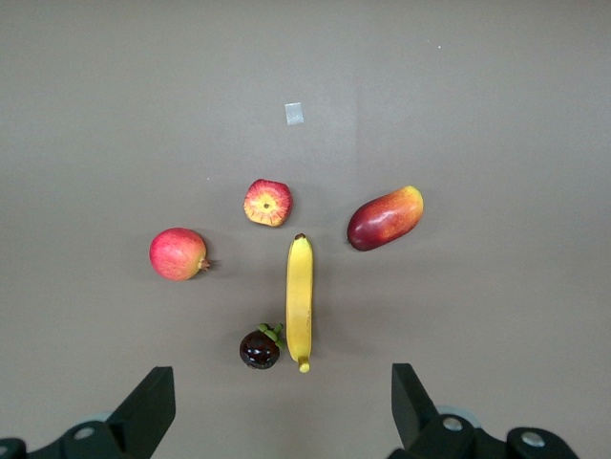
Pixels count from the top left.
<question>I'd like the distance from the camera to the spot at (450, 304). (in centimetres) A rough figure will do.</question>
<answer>58 cm.</answer>
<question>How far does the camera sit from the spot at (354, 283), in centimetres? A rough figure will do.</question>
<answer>58 cm.</answer>
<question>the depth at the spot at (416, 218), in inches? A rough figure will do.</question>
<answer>20 in.</answer>
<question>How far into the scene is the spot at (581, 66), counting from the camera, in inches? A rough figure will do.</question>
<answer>21 in.</answer>
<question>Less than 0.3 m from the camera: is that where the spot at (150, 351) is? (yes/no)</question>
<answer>No.</answer>
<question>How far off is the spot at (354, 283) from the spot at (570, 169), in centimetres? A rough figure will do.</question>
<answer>36 cm.</answer>
